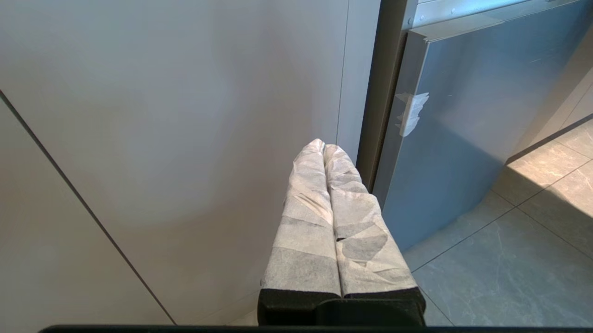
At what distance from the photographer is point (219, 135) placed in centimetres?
46.7

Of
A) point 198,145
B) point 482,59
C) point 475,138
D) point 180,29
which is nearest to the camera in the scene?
point 180,29

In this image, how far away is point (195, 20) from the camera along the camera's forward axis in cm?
35.2

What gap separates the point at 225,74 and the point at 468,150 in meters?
0.71

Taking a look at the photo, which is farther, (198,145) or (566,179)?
(566,179)

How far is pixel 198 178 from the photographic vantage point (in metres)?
0.49

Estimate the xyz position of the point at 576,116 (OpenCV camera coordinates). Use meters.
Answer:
(1.368, -0.265, 1.456)

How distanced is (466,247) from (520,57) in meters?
0.72

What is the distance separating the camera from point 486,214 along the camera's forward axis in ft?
4.01

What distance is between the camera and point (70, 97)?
0.32 metres

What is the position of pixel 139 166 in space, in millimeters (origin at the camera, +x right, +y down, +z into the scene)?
(-218, -6, 414)

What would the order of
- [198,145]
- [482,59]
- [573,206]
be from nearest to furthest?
[198,145] → [482,59] → [573,206]

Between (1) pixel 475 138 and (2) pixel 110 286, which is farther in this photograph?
(1) pixel 475 138

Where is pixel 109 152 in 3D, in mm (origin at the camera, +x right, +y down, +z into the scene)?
(-236, -23, 377)

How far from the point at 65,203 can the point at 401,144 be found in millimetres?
583

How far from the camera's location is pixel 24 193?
0.34 metres

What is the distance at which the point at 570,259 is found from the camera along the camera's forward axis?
1.08 metres

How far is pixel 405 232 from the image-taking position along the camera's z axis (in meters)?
0.97

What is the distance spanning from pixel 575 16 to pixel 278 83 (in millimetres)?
740

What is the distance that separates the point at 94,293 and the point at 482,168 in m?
1.07

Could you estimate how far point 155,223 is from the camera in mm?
488

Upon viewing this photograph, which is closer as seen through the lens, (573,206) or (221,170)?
(221,170)

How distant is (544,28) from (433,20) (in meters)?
0.30
